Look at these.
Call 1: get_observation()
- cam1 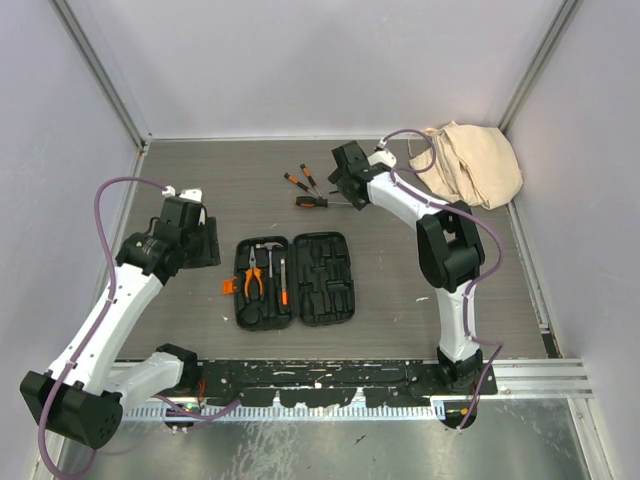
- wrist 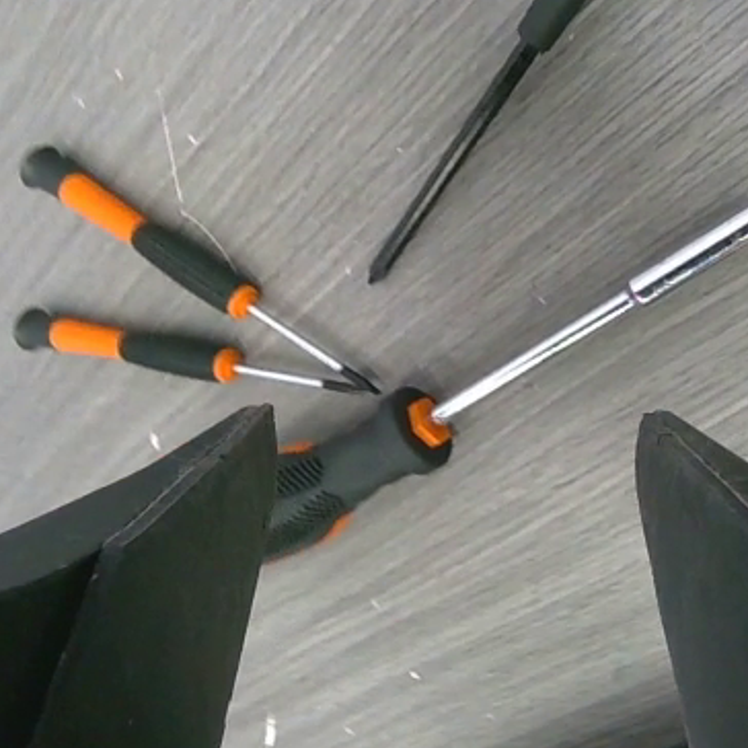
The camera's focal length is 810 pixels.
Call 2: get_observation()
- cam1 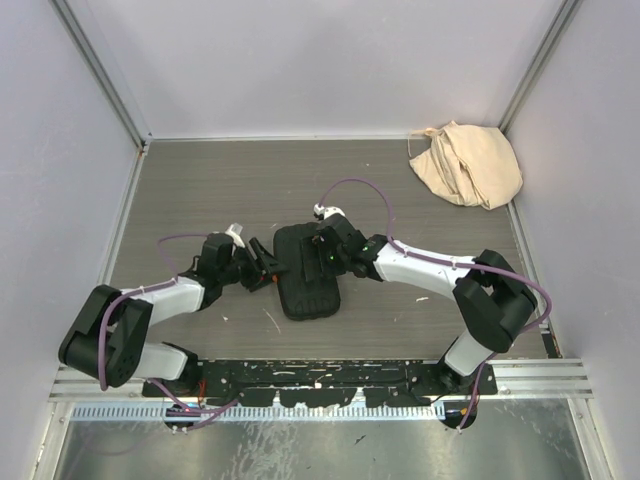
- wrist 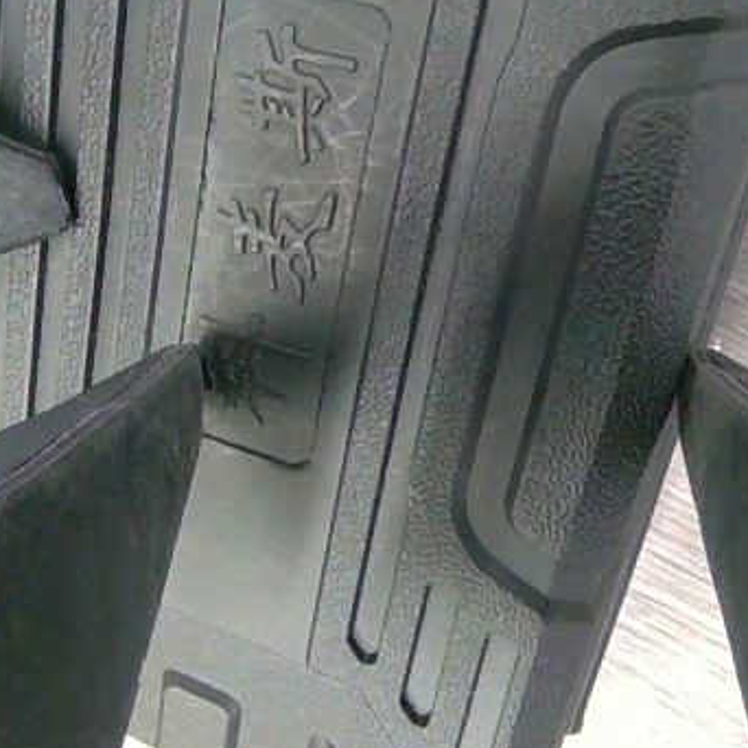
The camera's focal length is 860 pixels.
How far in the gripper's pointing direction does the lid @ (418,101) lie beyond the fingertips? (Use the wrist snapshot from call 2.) 1.6cm
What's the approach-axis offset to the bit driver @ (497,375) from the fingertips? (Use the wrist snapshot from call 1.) 5.1cm
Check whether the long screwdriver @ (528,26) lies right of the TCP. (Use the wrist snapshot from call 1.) yes
